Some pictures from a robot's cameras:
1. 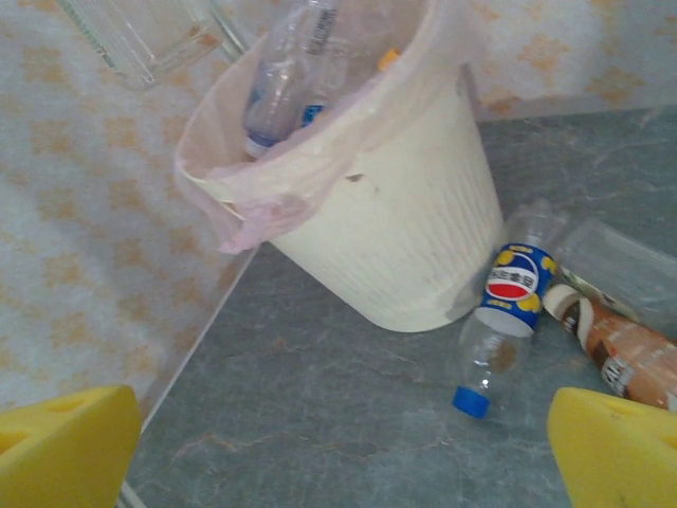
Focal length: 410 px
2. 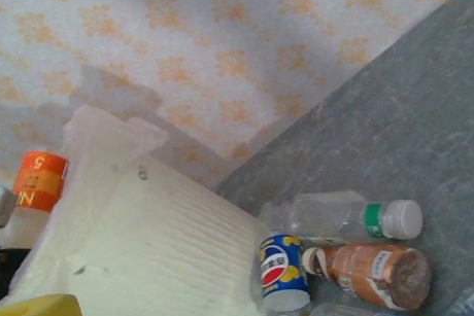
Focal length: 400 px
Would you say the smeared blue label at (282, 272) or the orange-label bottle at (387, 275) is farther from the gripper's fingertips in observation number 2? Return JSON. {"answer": "smeared blue label"}
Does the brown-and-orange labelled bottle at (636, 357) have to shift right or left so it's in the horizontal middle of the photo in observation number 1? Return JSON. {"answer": "left"}
